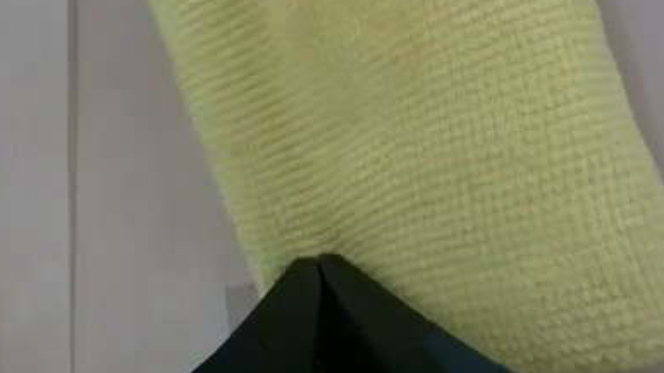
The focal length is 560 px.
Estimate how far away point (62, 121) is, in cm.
15.4
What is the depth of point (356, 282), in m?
0.09
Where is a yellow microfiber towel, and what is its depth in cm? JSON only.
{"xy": [374, 7], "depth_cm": 10.6}
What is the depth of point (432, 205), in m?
0.10
